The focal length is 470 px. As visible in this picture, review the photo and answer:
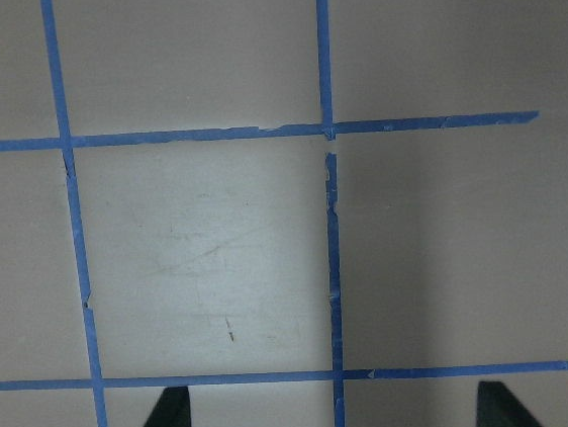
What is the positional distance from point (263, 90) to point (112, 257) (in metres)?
0.211

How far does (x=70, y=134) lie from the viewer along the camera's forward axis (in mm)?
432

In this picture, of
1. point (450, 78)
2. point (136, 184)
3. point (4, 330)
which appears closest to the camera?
point (450, 78)

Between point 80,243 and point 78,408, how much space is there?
17.2 cm

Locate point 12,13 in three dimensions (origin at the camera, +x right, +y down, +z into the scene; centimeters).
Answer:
(-23.7, -17.5, 41.8)

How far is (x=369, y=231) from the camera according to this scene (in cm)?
43.5

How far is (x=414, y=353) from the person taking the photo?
1.481 ft

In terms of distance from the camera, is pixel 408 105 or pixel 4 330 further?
pixel 4 330

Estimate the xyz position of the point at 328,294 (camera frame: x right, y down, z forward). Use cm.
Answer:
(4.3, 7.8, 44.6)

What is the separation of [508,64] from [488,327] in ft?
0.794

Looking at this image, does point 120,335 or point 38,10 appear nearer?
point 38,10

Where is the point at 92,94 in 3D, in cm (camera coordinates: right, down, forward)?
(-17.1, -10.6, 42.6)

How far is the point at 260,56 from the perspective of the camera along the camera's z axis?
1.361 ft

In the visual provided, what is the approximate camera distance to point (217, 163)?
43.1 cm

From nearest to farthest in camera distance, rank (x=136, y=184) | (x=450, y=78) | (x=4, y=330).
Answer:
(x=450, y=78) < (x=136, y=184) < (x=4, y=330)

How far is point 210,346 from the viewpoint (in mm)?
459

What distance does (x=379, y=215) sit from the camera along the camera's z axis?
43.2cm

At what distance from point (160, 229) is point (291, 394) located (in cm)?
20.7

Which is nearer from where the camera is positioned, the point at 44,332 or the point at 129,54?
the point at 129,54

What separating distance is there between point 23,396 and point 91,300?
12.9cm

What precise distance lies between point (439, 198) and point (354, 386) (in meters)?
0.201

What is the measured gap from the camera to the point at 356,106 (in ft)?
1.372

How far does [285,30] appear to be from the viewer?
411 mm
